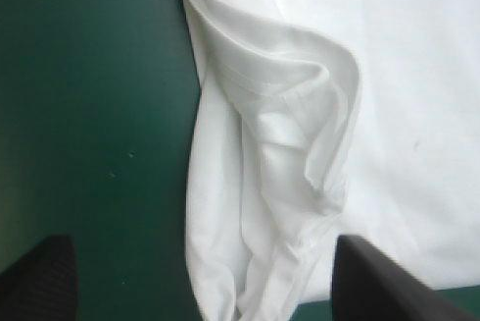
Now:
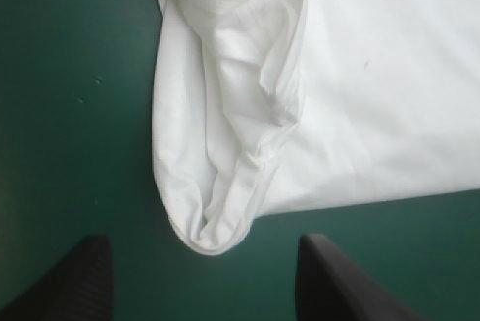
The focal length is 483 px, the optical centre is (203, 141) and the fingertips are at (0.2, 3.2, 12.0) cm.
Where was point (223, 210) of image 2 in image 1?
[259, 306]
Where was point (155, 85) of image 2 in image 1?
[190, 163]
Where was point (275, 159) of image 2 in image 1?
[316, 249]
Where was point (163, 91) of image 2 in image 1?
[199, 171]
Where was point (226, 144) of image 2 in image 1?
[263, 226]
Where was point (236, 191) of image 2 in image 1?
[274, 285]
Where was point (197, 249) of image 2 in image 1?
out of view
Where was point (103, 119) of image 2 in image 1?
[134, 195]
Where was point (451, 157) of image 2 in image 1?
out of view
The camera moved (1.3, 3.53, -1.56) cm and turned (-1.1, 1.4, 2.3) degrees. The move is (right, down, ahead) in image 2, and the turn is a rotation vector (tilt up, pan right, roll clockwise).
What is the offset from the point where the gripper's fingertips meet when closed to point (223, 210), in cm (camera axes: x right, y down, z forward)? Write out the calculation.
Match in image 1: (259, 306)
Lens distortion: small
Corrected for the turn = (259, 306) rotated by (1.1, -1.4, -2.3) degrees = (253, 293)
Shift in y = 293 - 210 = 83 px
Pixels from centre = 293 - 141 = 152 px
Depth = (focal length × move down - pixels from centre × move ahead) / shift = (483 × 3.53 - 152 × (-1.56)) / 83 = (1704.99 - (-237.12)) / 83 = 1942.11 / 83 = 23.4 cm
Right of the camera = (x - centre x) × depth / focal length = (223 - 203) × 23.4 / 483 = 1.0 cm
Down from the camera = (y - centre y) × depth / focal length = (210 - 141) × 23.4 / 483 = 3.3 cm
Offset = (right, down, depth) - fingertips = (1.0, 3.3, 23.4) - (0.2, 3.2, 12.0) = (0.8, 0.1, 11.4) cm
Between the fingers? no
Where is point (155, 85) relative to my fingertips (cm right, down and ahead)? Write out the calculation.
Match in image 1: (190, 163)
Lens distortion: small
Corrected for the turn = (190, 163) rotated by (1.1, -1.4, -2.3) degrees = (179, 154)
Shift in y = 154 - 85 = 69 px
Pixels from centre = 154 - 141 = 13 px
Depth = (focal length × move down - pixels from centre × move ahead) / shift = (483 × 3.53 - 13 × (-1.56)) / 69 = (1704.99 - (-20.28)) / 69 = 1725.27 / 69 = 25.0 cm
Right of the camera = (x - centre x) × depth / focal length = (155 - 203) × 25.0 / 483 = -2.5 cm
Down from the camera = (y - centre y) × depth / focal length = (85 - 141) × 25.0 / 483 = -2.9 cm
Offset = (right, down, depth) - fingertips = (-2.5, -2.9, 25.0) - (0.2, 3.2, 12.0) = (-2.7, -6.1, 13.0) cm
Between the fingers? no
